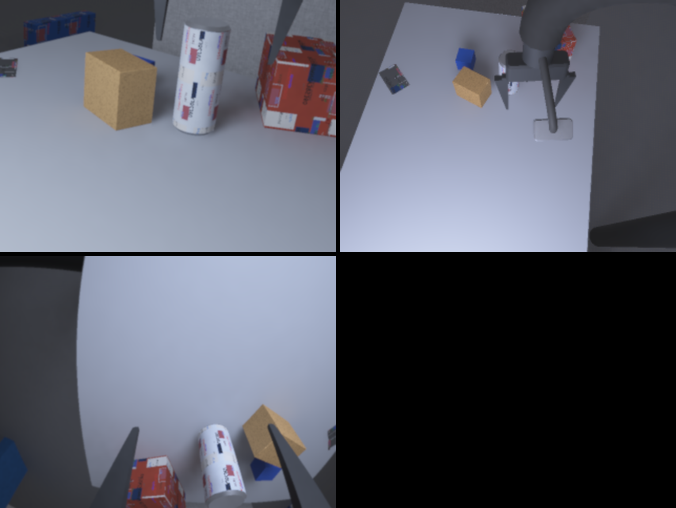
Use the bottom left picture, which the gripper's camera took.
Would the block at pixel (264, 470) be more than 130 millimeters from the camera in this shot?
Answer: yes
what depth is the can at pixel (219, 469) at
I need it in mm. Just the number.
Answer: 216
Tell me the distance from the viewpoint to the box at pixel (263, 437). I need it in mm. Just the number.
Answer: 242
